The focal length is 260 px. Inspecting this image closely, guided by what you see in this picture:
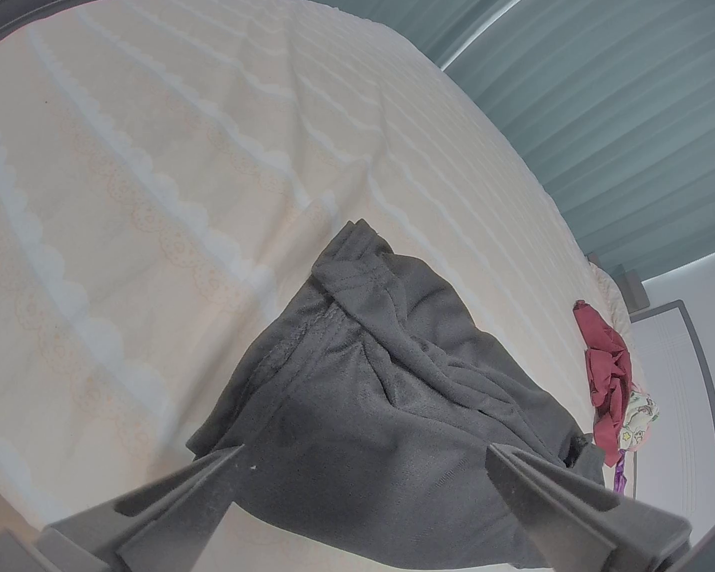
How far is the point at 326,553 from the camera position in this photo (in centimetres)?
8.6

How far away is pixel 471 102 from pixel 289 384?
1232 mm

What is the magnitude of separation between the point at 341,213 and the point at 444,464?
193 mm

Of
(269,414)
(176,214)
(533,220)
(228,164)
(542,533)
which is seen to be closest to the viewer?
(542,533)

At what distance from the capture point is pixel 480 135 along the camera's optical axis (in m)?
0.644

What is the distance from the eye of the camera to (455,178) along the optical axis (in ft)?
1.210

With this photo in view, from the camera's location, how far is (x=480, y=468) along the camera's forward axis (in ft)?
0.490

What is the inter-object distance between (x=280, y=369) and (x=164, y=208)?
0.113 meters

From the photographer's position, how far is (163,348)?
10.0cm

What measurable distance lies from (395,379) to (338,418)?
1.81 inches

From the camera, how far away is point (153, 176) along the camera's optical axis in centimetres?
13.0

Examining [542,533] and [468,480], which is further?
[468,480]

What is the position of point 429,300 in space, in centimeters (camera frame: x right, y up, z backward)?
(5.6, -1.1, -19.5)

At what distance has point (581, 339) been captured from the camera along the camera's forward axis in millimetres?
480

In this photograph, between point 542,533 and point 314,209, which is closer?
point 542,533

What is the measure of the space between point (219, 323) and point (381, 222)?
0.155 m

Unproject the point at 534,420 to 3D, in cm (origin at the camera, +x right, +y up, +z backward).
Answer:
(20.0, -14.5, -22.8)

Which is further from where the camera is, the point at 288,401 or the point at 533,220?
the point at 533,220

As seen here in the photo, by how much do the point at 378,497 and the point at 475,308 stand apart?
0.201m

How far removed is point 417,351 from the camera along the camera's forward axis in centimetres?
15.7

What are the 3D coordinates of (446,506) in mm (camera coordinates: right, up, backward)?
(59, -142, -126)

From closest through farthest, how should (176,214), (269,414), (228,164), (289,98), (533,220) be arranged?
1. (269,414)
2. (176,214)
3. (228,164)
4. (289,98)
5. (533,220)

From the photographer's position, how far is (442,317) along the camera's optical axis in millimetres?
196
